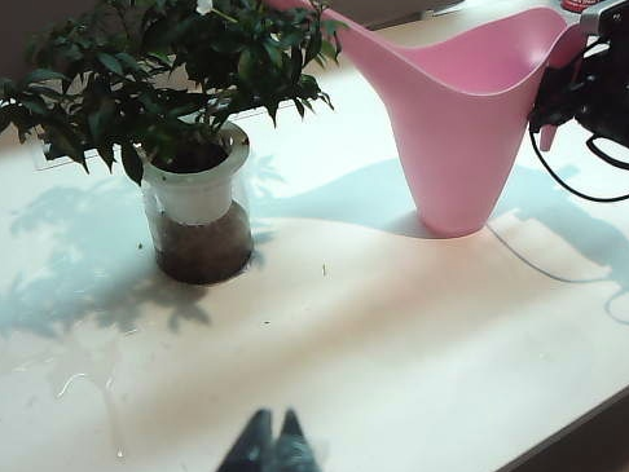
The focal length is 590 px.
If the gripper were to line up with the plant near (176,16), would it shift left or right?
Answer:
Left
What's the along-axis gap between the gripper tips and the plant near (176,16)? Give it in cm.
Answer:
35.6 cm
